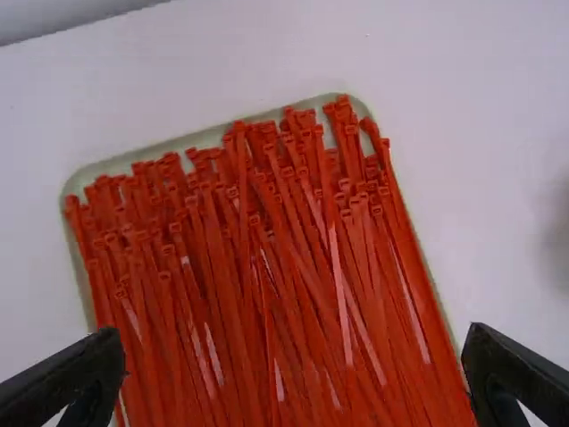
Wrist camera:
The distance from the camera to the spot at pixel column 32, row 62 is 31 centimetres.
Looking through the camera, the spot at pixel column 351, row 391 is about 25 centimetres away.
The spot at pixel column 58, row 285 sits 27 centimetres from the camera.
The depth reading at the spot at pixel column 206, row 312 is 26 centimetres.
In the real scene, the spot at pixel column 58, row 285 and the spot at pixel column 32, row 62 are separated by 19 centimetres, point to point.
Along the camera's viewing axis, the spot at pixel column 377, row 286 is 26 centimetres out.
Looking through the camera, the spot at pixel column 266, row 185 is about 27 centimetres away.
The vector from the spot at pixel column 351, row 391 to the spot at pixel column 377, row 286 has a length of 8 centimetres.
